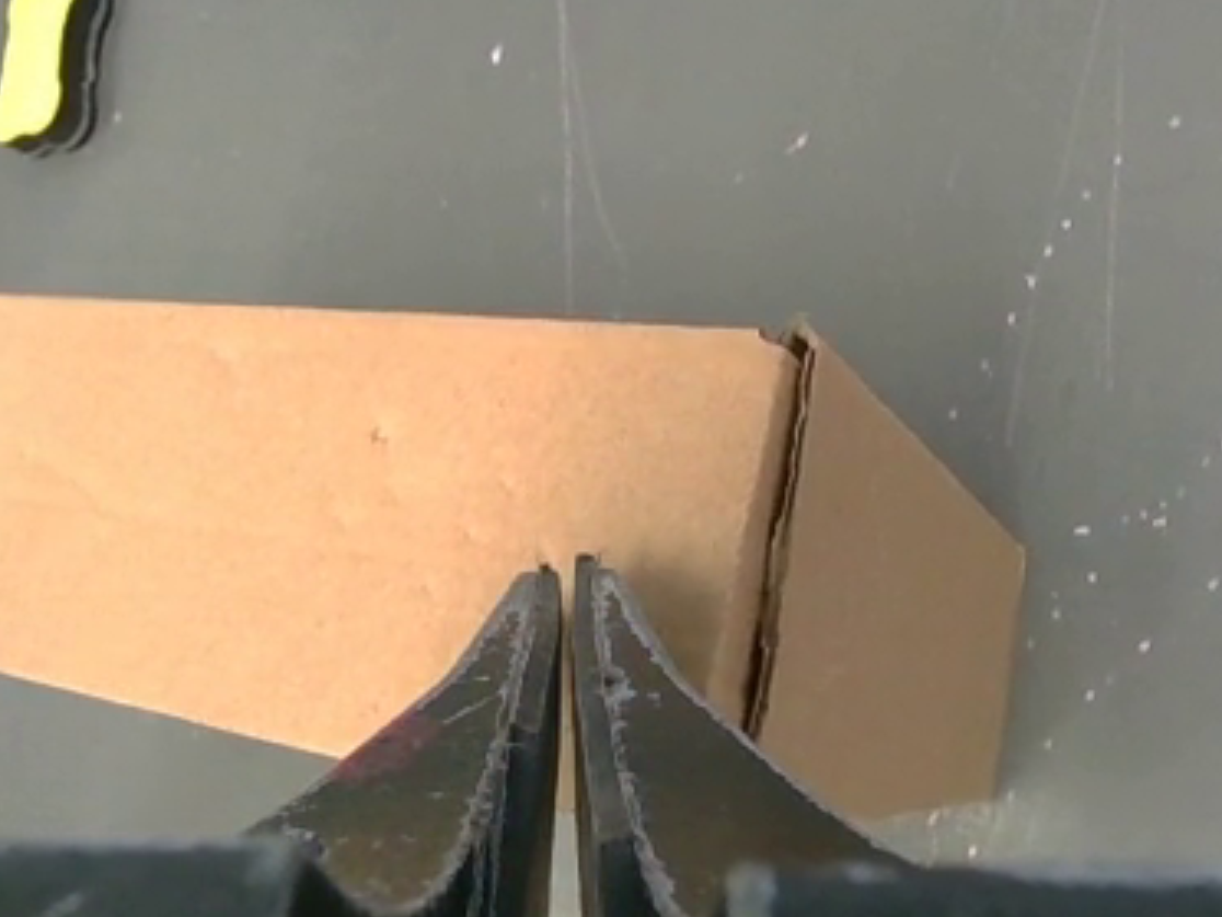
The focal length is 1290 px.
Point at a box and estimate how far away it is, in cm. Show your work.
Position in the image: (231, 517)
Endpoints: (264, 737), (313, 312)
Span in the image = sqrt((313 - 264)^2 + (737 - 312)^2) = 428 px
Physical span: about 6.0 cm
Distance = focal length * physical span / span in the image = 1290 * 6.0 / 428 = 18.1 cm
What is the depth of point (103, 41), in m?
0.507
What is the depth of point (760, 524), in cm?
15.2
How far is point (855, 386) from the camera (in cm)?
17.6
